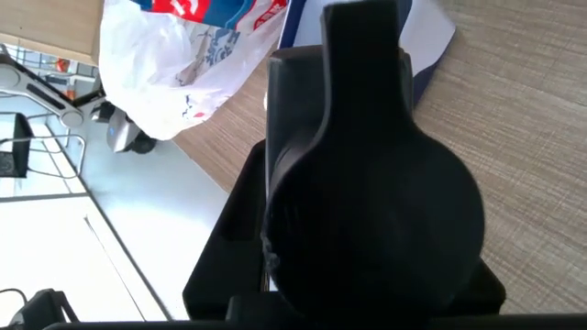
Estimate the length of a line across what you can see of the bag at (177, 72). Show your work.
Physical size ≈ 15.1 cm
Edges: (100, 67), (247, 77)
Apparent size = √((247 − 100)² + (77 − 67)²) = 147 px
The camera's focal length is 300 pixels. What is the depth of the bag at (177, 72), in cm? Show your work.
Distance = focal length × physical size ÷ apparent size = 300 × 15.1 ÷ 147 = 30.8 cm
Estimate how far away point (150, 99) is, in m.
0.300
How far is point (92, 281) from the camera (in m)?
1.906
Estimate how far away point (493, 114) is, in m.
0.178
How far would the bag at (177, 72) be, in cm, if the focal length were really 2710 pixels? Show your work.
Distance = focal length × physical size ÷ apparent size = 2710 × 15.1 ÷ 147 = 278.4 cm
